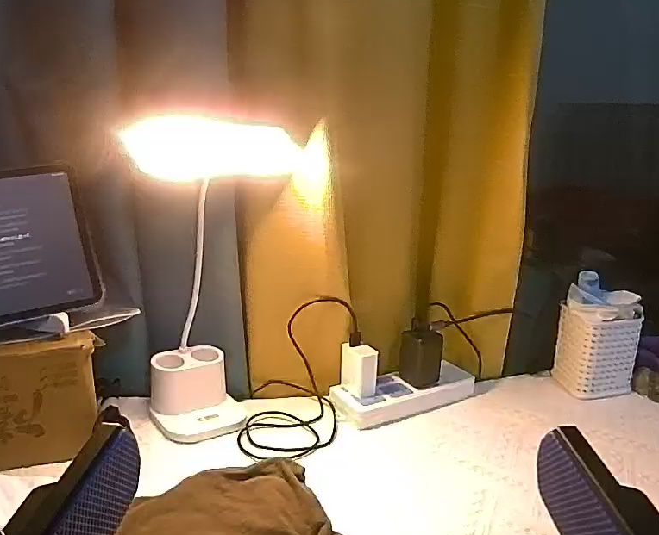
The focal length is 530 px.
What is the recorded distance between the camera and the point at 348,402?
615 millimetres

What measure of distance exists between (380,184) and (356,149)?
0.056m

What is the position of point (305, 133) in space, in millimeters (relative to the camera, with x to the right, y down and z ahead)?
(-25, -139, 536)

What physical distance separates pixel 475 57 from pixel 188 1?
327mm

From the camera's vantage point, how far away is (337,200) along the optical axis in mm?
571

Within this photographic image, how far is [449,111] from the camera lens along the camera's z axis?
23.82 inches

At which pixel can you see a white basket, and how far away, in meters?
(599, 351), 0.638 meters

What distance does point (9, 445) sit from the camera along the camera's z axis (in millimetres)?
440

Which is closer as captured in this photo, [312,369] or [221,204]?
[221,204]

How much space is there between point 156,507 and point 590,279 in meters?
0.581

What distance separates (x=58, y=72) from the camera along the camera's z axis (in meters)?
0.485

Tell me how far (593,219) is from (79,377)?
782 mm

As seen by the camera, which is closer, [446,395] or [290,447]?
[290,447]

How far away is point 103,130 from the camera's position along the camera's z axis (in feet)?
1.664

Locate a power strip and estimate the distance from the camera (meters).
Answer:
(404, 390), 0.648 meters

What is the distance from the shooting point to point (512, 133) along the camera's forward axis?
0.574 m

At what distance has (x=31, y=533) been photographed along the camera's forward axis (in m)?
0.069

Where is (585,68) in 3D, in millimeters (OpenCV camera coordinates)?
(427, -339, 776)

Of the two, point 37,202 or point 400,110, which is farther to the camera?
point 400,110

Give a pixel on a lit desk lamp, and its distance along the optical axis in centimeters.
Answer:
[206, 149], 49.0 centimeters
